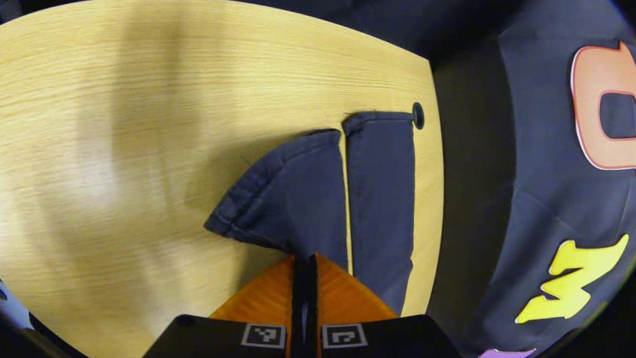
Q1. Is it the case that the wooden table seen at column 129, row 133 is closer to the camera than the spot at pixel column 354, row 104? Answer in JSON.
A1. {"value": true}

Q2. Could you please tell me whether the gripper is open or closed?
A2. The gripper appears to be closed, with its fingers meeting in the middle.

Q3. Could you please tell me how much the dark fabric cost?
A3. Sorry, the photo can't show that.

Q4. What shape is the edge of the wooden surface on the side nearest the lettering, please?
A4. Its edge is gently curved and bends at a rounded corner near the top right.

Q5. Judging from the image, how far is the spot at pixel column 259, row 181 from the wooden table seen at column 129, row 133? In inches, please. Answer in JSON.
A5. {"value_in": 4.4}

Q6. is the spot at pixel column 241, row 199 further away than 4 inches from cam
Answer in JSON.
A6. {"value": true}

